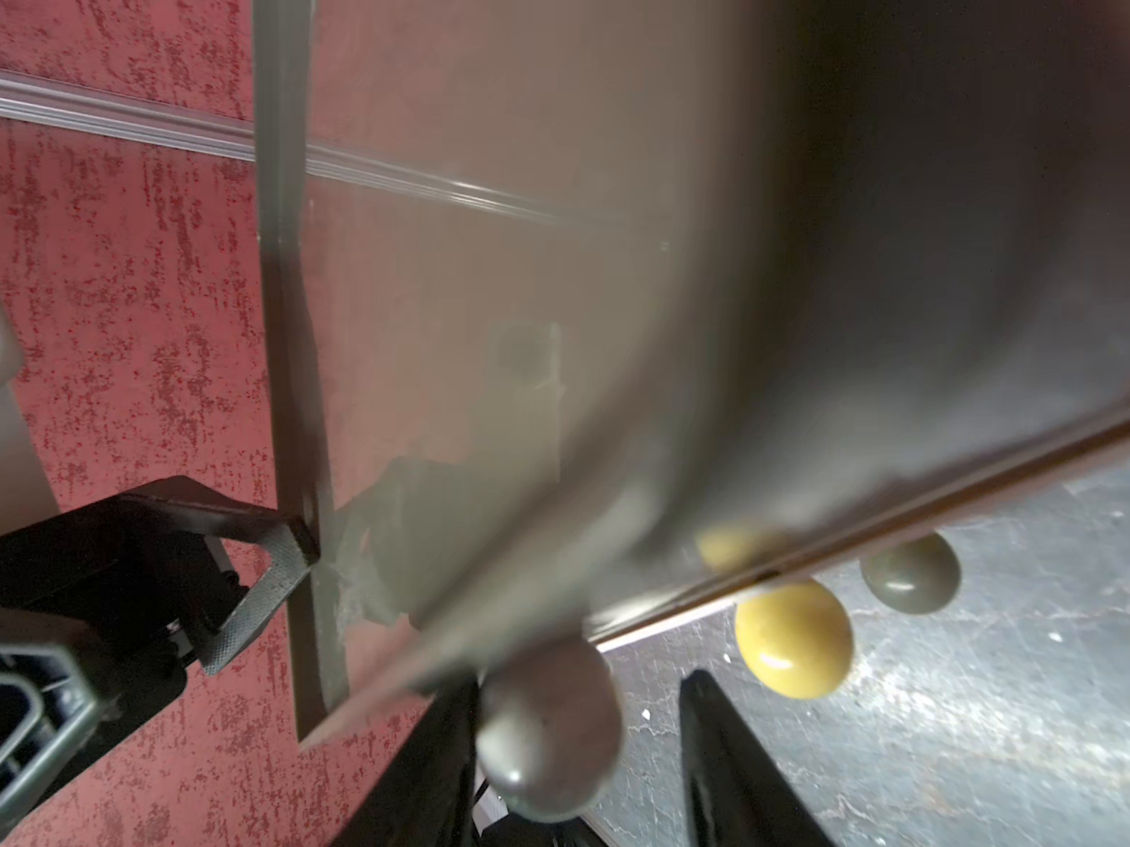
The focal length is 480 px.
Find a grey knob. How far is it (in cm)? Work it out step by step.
Location: (547, 734)
Opposite edges: (480, 766), (619, 701)
Span in pixels = sqrt((619 - 480)^2 + (766 - 701)^2) = 153 px
True span ≈ 2.6 cm
Distance = focal length * true span / span in pixels = 480 * 2.6 / 153 = 8.2 cm
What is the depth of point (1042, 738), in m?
0.174
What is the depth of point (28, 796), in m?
0.110
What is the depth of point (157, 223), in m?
0.600
